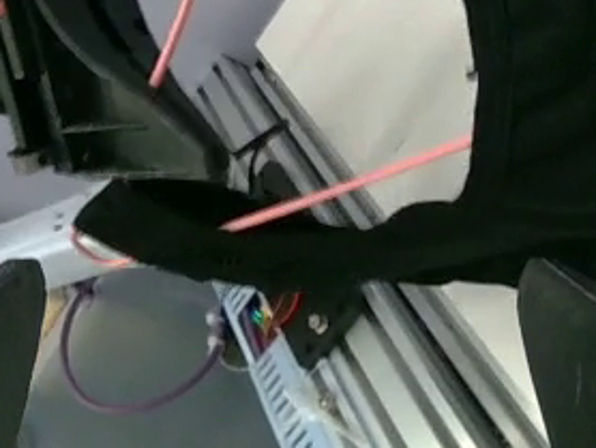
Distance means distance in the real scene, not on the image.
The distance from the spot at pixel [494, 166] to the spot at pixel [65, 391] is 68.7 centimeters.
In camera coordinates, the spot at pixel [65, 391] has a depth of 91.5 centimeters.
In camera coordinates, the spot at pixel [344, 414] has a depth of 57.0 centimeters.
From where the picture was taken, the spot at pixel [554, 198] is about 35.0 centimeters away.
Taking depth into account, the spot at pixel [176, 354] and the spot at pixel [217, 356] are 6.8 centimeters apart.
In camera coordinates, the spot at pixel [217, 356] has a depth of 70.8 centimeters.
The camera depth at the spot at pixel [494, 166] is 34.8 centimeters.
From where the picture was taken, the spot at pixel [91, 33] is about 36.3 centimeters away.
